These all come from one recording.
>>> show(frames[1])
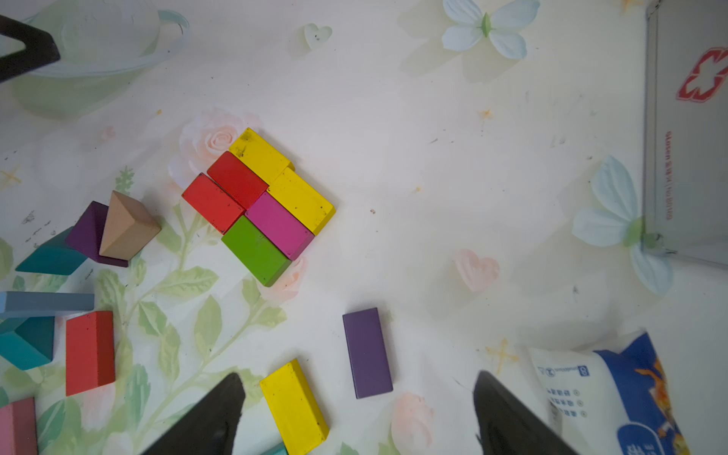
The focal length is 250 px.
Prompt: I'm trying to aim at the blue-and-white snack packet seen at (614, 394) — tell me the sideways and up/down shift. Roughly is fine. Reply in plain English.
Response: The offset is 165 millimeters right and 69 millimeters down.

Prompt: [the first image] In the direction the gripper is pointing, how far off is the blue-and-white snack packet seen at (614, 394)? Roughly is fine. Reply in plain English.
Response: About 43 millimeters along the axis.

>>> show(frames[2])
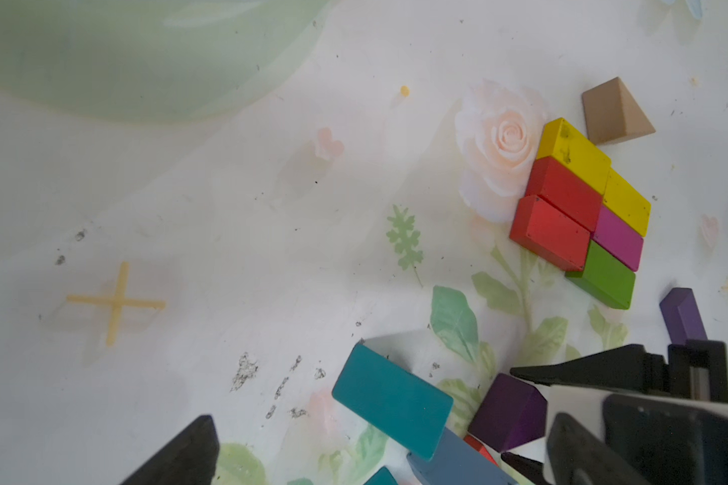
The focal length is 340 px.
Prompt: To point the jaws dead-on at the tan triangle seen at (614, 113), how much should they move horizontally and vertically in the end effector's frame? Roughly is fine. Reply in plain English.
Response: 175 millimeters right and 56 millimeters up in the gripper frame.

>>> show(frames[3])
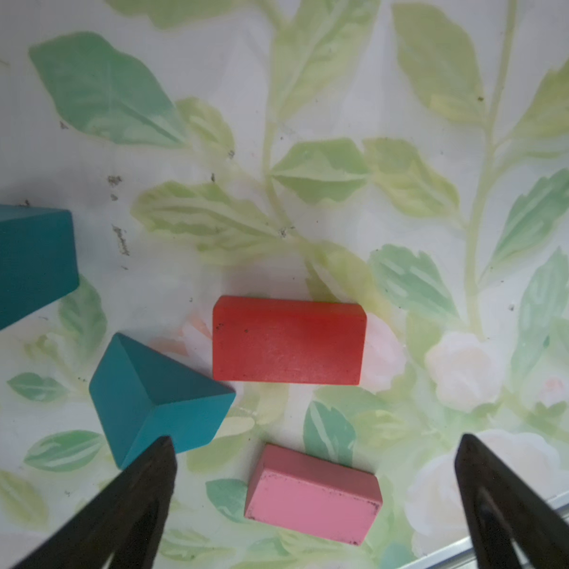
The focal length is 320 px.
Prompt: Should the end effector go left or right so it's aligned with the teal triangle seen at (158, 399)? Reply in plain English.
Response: For the teal triangle seen at (158, 399), it's left.

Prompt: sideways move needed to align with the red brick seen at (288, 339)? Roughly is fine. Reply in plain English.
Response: Close to 13 millimeters left.

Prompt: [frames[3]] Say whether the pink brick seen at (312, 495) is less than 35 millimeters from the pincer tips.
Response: no

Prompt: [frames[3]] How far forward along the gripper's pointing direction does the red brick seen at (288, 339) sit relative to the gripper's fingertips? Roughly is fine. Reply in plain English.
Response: About 41 millimeters.

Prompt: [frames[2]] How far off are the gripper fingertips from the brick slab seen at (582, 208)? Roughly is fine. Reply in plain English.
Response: I'd put it at 223 millimeters.

